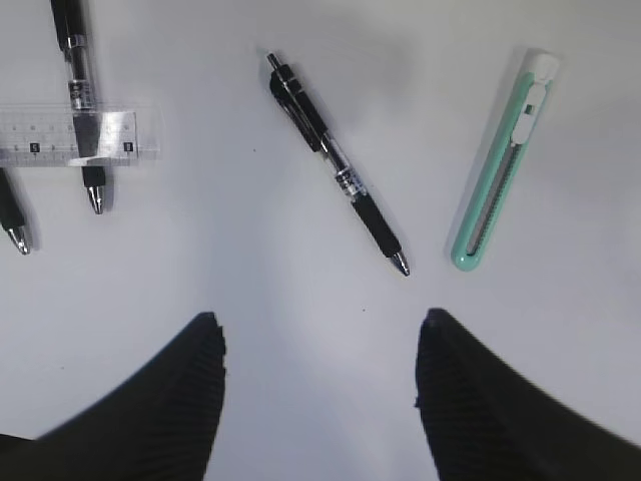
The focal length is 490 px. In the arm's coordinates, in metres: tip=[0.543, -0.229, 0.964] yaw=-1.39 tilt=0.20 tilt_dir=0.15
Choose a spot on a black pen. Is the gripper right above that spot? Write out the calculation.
Black pen: at (285, 87)
Where the gripper would land: (310, 198)
Gap right in the image ≈ -0.013 m
Gap up in the image ≈ 0.062 m
Image right, in the arm's axes = (cos(yaw), sin(yaw)) = (cos(-1.39), sin(-1.39)) = (0.180, -0.984)
Image up, in the arm's axes = (-sin(yaw), cos(yaw)) = (0.984, 0.180)
Move = gap right * image right + gap up * image up = -0.013 * (0.180, -0.984) + 0.062 * (0.984, 0.180) = (0.059, 0.024) m
Target = tip + move = (0.543, -0.229) + (0.059, 0.024) = (0.602, -0.205) m
Length of the move = sqrt(0.059^2 + 0.024^2) = 0.064 m
Lined up (within 0.02 m)? 0.064 >= 0.02, so no
